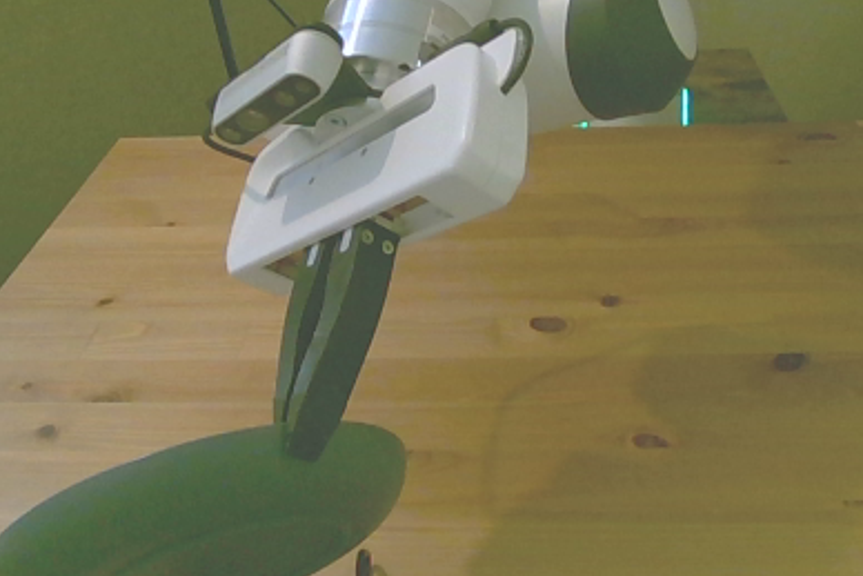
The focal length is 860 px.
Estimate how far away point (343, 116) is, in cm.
42.7
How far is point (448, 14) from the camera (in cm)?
43.3
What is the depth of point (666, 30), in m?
0.487
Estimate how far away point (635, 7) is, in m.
0.477
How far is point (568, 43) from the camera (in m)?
0.483
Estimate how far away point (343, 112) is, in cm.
41.6
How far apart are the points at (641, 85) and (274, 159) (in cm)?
20.8
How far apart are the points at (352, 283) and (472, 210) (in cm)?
6.5
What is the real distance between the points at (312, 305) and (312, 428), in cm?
5.5
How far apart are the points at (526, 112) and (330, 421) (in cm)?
15.6
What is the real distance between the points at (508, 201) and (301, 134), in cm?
14.8
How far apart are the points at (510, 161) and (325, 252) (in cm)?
10.6
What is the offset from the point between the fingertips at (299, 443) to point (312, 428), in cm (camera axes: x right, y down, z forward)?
0.7, -0.8, -0.4
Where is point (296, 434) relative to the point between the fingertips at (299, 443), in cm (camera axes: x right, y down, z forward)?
0.1, -0.6, -0.9
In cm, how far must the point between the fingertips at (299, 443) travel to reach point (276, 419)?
1.4
